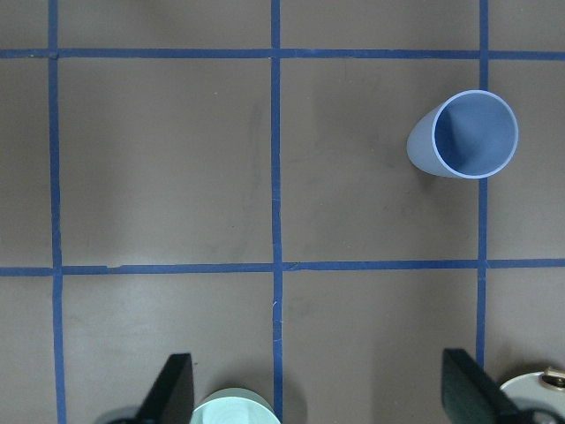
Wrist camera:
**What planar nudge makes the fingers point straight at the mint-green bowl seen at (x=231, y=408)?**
left: 7 cm and down: 19 cm

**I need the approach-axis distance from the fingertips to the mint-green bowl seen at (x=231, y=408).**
28 cm

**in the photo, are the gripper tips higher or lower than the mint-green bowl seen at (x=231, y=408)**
higher

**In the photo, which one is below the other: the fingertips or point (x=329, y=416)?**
point (x=329, y=416)

